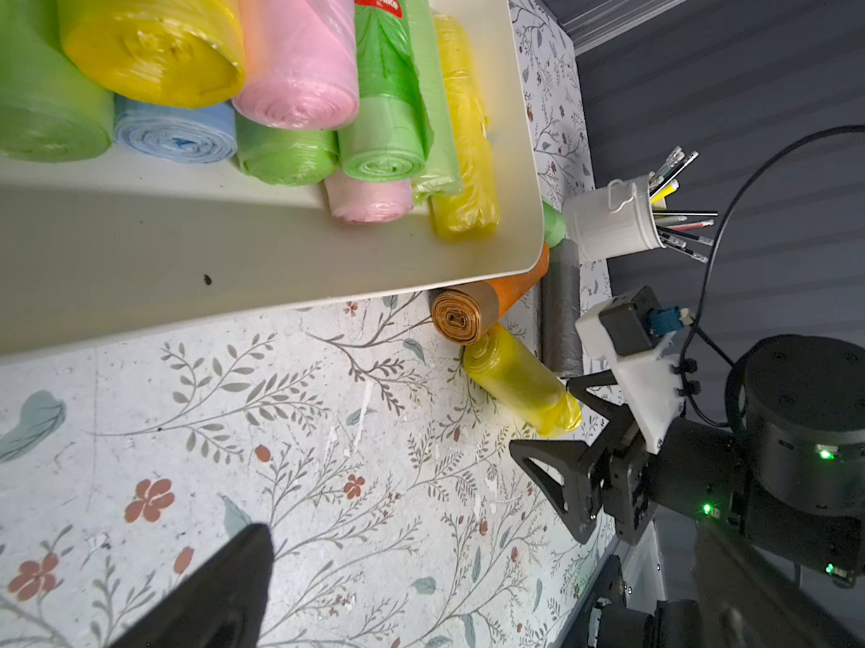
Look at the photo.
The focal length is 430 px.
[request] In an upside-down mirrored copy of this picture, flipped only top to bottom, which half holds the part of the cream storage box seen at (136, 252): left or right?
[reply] Left
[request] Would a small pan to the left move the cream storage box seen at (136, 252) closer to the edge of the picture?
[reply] No
